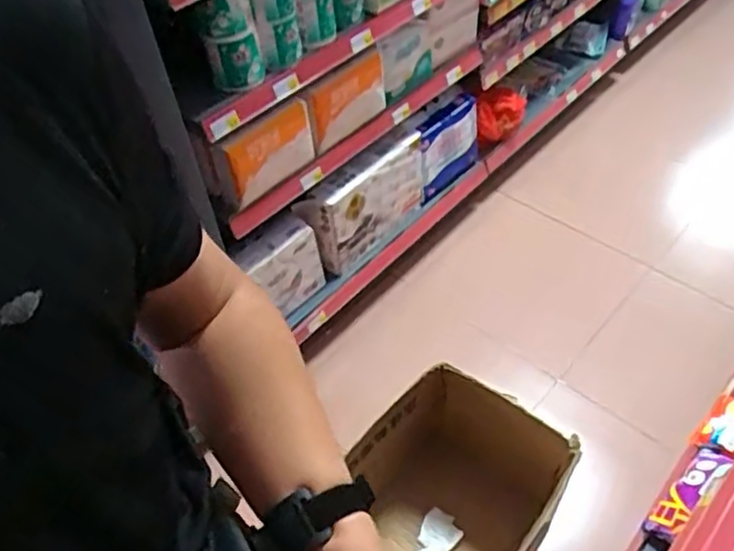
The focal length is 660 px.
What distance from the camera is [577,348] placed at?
2.09 meters

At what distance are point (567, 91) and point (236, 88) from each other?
1.41m

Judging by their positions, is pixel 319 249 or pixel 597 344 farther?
pixel 597 344

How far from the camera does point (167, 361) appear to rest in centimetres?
45.2

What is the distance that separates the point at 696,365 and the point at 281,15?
142.7 cm

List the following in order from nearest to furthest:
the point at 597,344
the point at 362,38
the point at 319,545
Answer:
the point at 319,545 < the point at 362,38 < the point at 597,344

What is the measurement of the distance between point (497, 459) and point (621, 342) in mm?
1139

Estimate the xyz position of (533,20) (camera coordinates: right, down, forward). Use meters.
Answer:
(0.478, -0.733, 1.893)

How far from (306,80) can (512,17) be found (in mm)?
786

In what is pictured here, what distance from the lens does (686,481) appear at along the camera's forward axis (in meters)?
1.28

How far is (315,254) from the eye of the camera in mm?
1656

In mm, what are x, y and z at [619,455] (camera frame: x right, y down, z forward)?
(611, 436, 1594)

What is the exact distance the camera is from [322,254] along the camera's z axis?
1.67 meters

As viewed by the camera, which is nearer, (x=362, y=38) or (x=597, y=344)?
(x=362, y=38)

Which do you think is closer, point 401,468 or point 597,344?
point 401,468

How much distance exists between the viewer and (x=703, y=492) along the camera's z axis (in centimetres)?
124.4

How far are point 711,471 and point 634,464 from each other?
31.6cm

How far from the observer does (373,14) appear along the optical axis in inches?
54.60

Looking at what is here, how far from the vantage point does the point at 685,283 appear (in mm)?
1940

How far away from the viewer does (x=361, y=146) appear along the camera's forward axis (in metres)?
1.56

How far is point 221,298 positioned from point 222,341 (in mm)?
32

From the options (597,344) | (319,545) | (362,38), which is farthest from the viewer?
(597,344)

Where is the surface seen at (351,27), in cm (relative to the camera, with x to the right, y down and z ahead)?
(-3.1, -51.3, 136.3)
